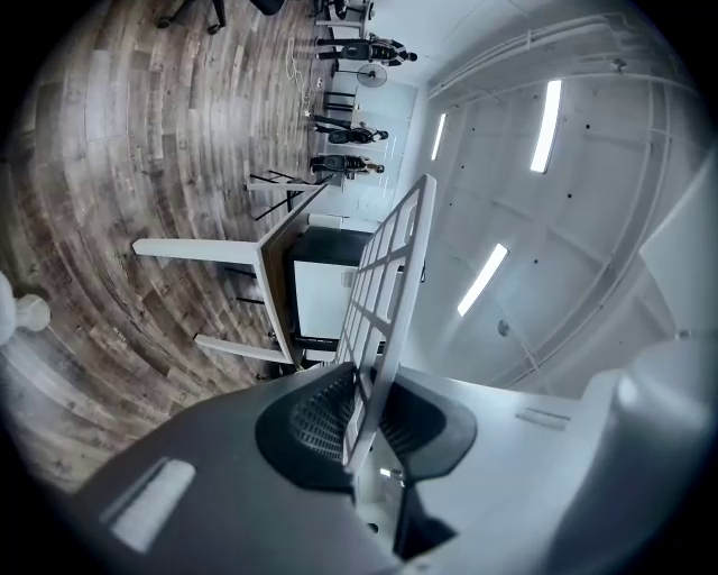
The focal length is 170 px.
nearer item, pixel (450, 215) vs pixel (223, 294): pixel (223, 294)
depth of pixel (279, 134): 1.56 m
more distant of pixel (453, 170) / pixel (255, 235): pixel (453, 170)
